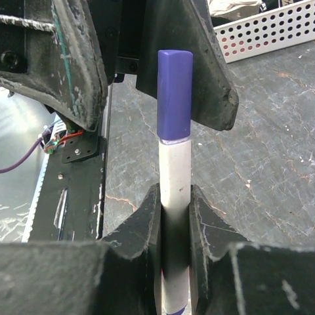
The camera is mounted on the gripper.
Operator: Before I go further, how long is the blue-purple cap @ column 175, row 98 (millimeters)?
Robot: 31 mm end to end.
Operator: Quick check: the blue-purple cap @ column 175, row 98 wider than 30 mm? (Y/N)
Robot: N.
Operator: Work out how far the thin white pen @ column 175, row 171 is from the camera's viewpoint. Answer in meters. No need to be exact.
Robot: It's about 0.11 m away.
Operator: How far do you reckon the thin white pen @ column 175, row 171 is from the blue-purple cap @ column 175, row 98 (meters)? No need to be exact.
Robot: It's about 0.03 m.
